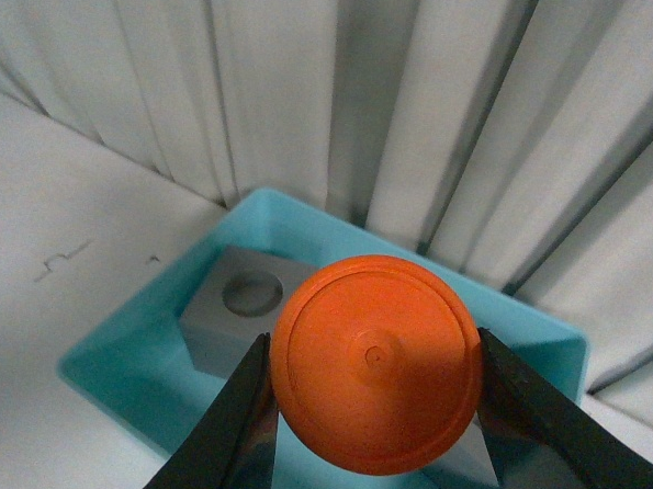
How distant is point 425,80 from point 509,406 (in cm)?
24.9

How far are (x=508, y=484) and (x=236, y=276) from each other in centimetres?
31.3

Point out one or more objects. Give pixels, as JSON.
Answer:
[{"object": "light blue box", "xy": [111, 379]}]

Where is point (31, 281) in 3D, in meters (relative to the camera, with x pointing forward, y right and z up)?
(0.459, -0.316, -0.039)

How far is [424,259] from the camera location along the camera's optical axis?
381 millimetres

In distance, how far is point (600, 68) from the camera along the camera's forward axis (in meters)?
0.227

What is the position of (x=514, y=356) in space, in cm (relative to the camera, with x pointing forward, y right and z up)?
(8.4, 3.6, -2.2)

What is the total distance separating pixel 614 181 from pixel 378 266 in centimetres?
25.9

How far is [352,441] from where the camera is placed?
87 millimetres

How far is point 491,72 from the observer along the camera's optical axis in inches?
10.91

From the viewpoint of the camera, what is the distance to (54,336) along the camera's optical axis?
1.366ft

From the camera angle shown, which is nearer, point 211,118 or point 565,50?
point 565,50

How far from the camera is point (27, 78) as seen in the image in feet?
1.957

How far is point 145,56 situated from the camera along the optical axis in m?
0.426

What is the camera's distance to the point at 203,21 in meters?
0.366

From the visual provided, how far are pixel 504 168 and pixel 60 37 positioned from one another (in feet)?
1.636

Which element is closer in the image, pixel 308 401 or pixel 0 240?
pixel 308 401
